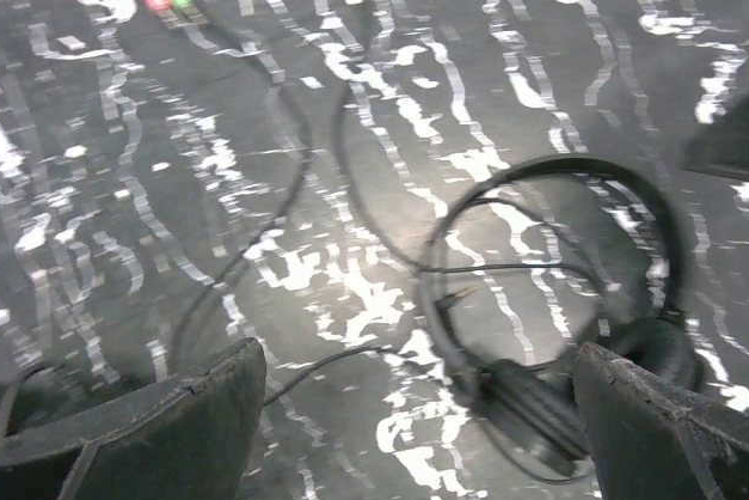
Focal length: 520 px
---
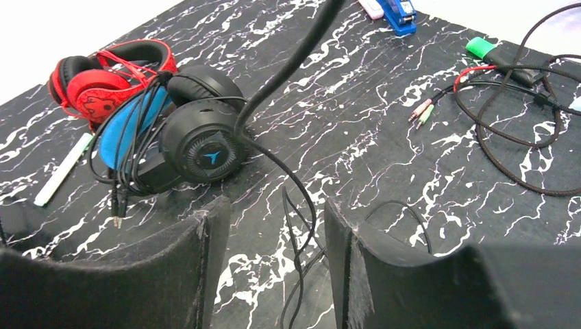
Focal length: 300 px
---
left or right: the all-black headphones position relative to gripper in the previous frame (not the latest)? Right
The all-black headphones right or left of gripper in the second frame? Left
